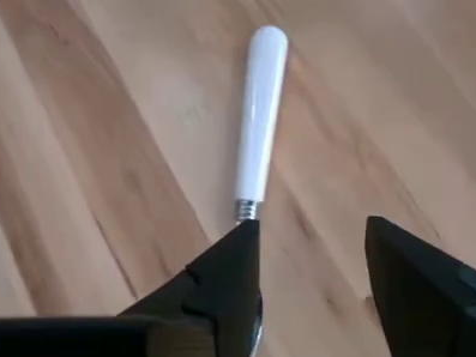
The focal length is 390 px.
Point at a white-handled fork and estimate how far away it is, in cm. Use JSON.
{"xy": [257, 120], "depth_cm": 18.4}
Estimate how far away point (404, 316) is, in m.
0.08
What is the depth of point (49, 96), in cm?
20.3
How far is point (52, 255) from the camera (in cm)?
18.7
